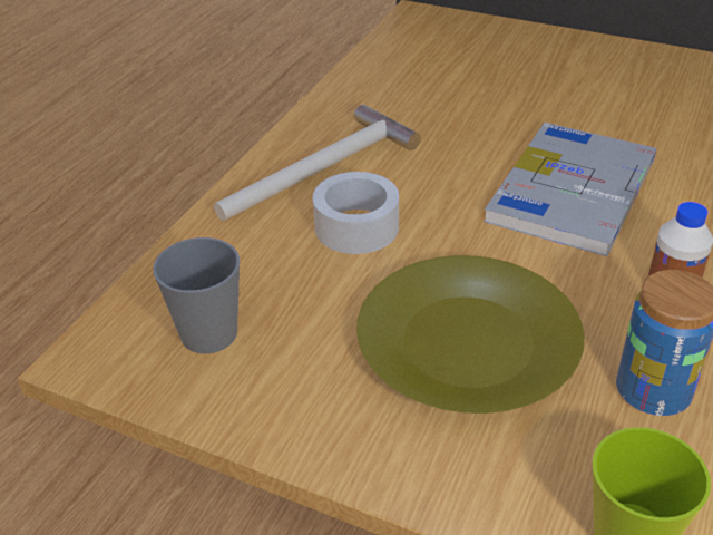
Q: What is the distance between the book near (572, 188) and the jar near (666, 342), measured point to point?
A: Roughly 36.8 cm
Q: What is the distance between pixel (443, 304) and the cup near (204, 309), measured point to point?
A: Roughly 26.9 cm
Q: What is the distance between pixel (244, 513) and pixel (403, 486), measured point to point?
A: Roughly 99.0 cm
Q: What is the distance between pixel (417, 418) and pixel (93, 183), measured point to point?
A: Roughly 196.3 cm
